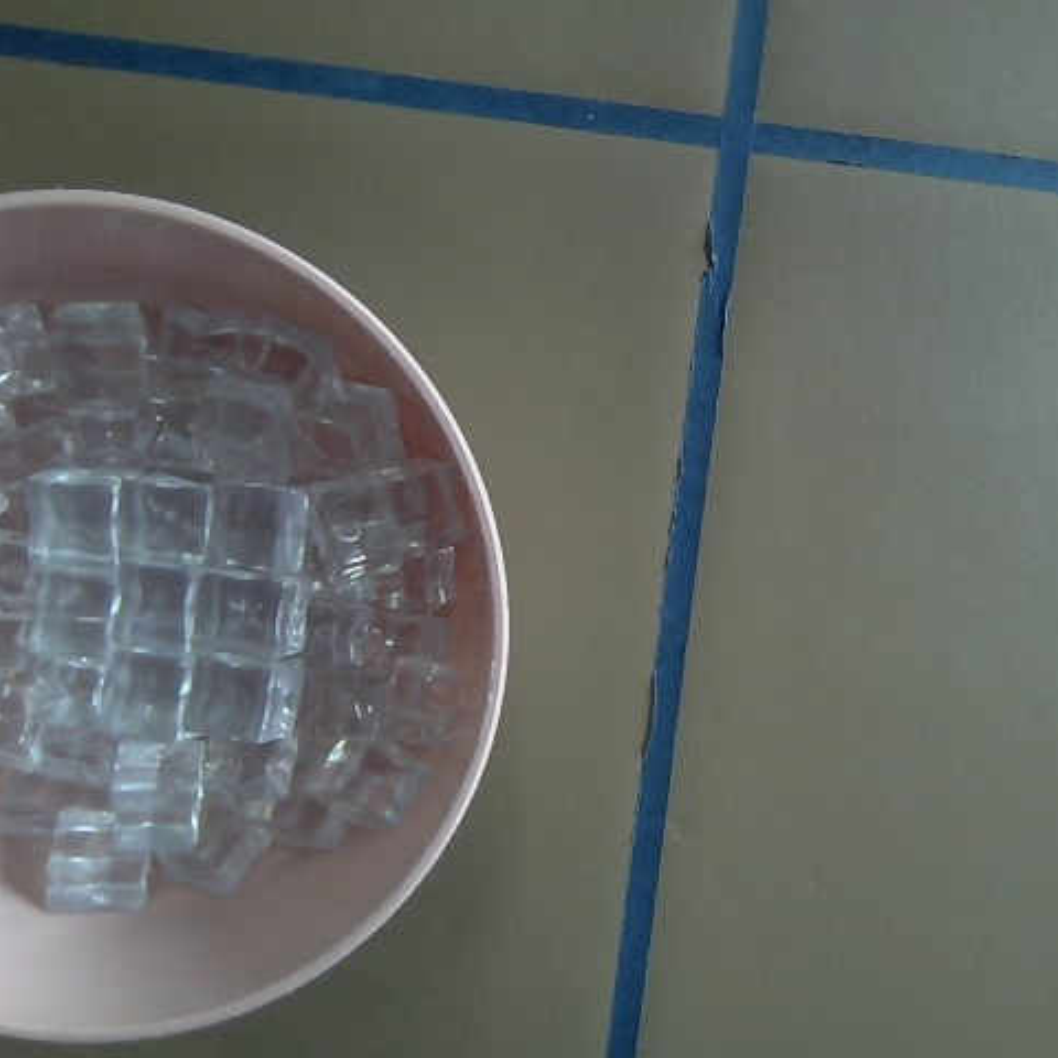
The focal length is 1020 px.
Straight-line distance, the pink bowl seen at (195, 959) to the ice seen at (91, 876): four centimetres.
